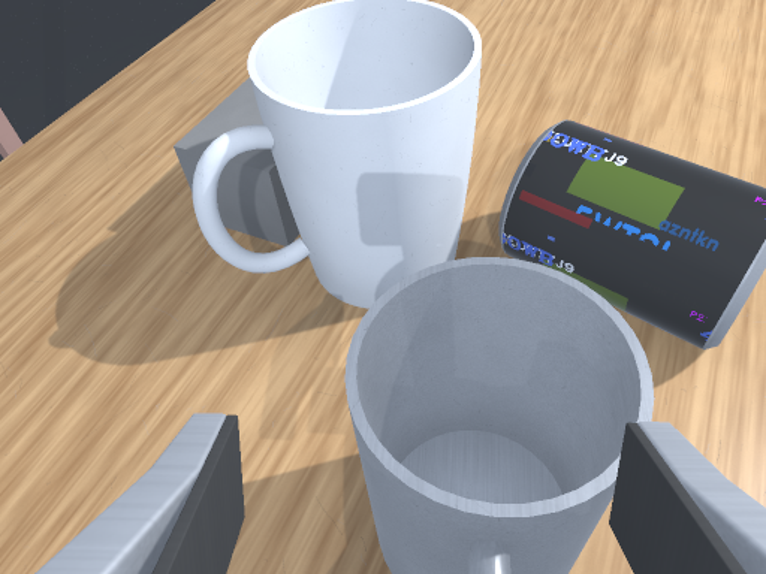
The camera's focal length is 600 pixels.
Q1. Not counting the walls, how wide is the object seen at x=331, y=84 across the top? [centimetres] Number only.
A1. 9.0

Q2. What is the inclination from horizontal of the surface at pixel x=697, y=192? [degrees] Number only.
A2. 7

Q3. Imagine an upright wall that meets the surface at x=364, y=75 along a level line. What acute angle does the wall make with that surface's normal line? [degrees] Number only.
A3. 87

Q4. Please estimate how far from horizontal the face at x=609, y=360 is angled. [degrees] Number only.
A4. 90

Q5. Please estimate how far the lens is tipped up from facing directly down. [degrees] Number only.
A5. 41

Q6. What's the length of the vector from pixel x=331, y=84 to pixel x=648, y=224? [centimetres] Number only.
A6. 16.5

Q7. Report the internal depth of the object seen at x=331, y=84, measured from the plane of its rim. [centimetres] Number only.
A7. 11.8

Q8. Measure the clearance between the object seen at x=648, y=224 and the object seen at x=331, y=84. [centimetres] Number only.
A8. 1.8

